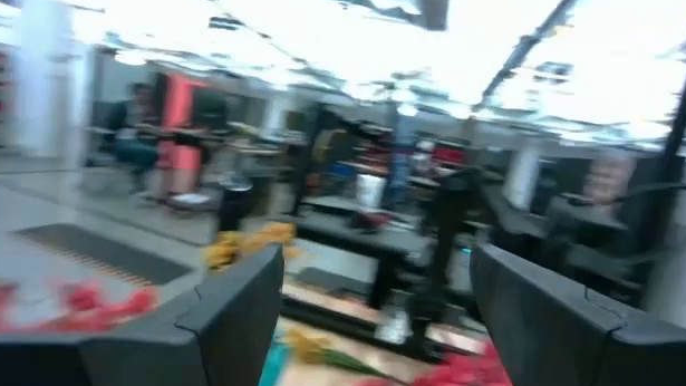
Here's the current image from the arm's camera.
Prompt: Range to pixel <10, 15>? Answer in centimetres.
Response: 409.2 cm

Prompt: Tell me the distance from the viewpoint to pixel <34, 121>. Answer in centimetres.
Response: 433.1 cm

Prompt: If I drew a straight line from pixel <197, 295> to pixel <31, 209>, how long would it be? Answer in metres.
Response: 4.111 m

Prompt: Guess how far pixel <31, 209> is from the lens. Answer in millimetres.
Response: 3163 mm

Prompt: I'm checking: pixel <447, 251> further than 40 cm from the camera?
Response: yes

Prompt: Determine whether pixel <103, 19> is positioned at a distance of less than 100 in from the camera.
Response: no

